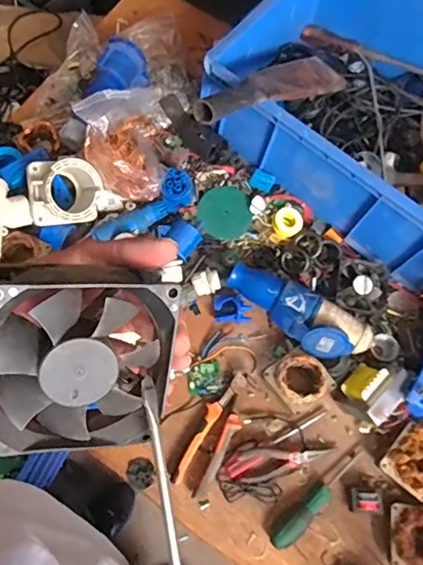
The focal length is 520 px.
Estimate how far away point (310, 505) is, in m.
0.74
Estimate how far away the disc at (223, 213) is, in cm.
89.1
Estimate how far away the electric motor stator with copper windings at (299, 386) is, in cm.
78.8
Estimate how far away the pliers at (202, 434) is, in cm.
77.9
